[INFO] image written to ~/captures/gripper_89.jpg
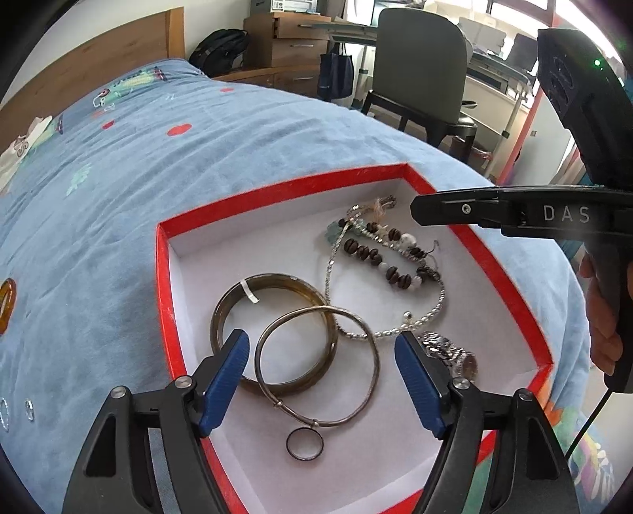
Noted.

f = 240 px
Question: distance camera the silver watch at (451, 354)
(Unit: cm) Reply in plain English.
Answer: It's 13.1 centimeters away.

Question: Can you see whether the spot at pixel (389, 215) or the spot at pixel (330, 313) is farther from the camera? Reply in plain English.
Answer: Looks like the spot at pixel (389, 215).

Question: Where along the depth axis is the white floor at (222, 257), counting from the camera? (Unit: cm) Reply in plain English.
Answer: Somewhere near 16.3 centimeters.

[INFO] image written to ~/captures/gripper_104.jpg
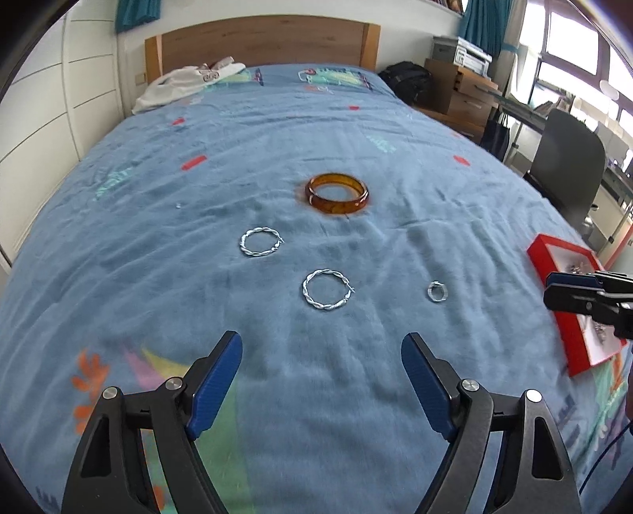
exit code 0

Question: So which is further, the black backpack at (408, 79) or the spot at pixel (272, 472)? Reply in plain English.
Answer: Farther: the black backpack at (408, 79)

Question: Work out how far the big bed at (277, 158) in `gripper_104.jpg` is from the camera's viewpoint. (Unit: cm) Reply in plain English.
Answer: The camera is 34.1 centimeters from the big bed at (277, 158) in `gripper_104.jpg`.

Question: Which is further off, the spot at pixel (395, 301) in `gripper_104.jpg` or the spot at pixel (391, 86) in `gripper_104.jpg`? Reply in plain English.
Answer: The spot at pixel (391, 86) in `gripper_104.jpg` is farther.

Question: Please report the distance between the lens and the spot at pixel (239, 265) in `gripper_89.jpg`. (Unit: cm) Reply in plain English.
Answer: It's roughly 16.2 centimeters from the lens.

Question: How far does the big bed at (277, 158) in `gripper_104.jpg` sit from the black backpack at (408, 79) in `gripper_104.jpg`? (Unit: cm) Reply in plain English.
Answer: approx 151.2 centimeters

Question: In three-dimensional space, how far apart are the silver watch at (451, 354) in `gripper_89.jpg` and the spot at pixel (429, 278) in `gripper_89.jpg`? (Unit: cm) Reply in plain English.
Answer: Around 6.1 centimeters.

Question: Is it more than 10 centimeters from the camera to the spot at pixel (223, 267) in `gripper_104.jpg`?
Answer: Yes

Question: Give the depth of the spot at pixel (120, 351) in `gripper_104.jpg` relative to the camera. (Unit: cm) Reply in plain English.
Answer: 14.1 centimeters or so.

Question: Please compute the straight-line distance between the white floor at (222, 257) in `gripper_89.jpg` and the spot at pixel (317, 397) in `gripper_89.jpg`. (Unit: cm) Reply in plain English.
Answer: 11.2 centimeters or so.

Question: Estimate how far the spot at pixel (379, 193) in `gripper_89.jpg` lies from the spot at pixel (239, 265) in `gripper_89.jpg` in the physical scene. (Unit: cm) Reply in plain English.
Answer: roughly 13.1 centimeters

